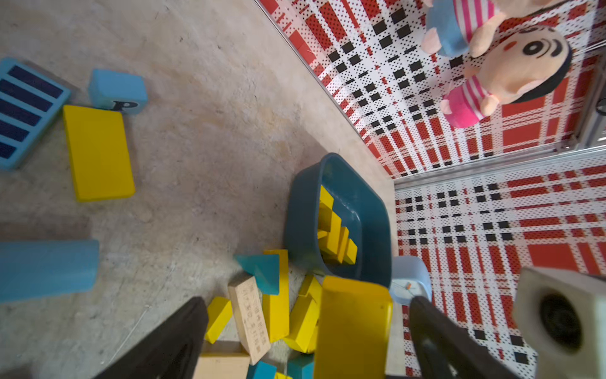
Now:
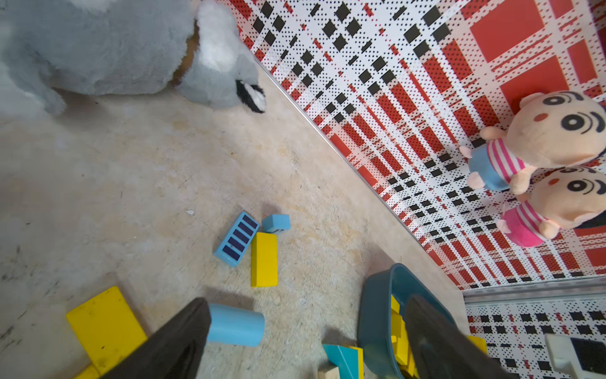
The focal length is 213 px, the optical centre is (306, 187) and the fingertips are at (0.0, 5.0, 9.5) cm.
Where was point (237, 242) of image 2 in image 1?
[3, 122]
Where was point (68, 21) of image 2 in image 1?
out of view
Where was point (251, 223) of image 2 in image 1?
[42, 85]
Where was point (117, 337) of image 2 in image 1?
out of view
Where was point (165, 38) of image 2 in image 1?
out of view
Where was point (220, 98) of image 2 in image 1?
out of view
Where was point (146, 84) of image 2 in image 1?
out of view
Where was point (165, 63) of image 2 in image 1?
out of view
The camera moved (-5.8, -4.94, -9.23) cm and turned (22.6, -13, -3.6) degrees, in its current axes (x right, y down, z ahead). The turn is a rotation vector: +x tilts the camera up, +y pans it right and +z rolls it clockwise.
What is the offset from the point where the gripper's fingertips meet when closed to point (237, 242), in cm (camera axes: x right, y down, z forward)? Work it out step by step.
Match in image 1: (3, 122)
Lens distortion: small
With the camera's turn undone = (3, 122) rotated by (-22.6, 13, 3.6) degrees = (124, 200)
Parallax in x = 124 - 237 = -113 px
Pixels from centre = 124 - 306 = -182 px
Depth = (focal length × move right - pixels from centre × move ahead) / parallax = (213 × (-5.8) - (-182) × (-9.23)) / (-113) = (-1235.4 - 1679.86) / (-113) = -2915.26 / (-113) = 25.8 cm
Right of the camera ≈ -8.3 cm
Down from the camera ≈ 6.2 cm
From the fingertips = (right, down, depth) - fingertips = (-8.3, 6.2, 25.8) - (0.0, 5.0, 9.5) = (-8.3, 1.2, 16.3) cm
Between the fingers? no
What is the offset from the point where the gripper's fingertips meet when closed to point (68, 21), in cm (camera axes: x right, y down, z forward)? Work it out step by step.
Match in image 1: out of view, so can't triangulate
Estimated depth ≈ 15.3 cm
Right of the camera ≈ -17.2 cm
Down from the camera ≈ -11.2 cm
From the fingertips = (right, down, depth) - fingertips = (-17.2, -11.2, 15.3) - (0.0, 5.0, 9.5) = (-17.2, -16.2, 5.8) cm
Between the fingers? no
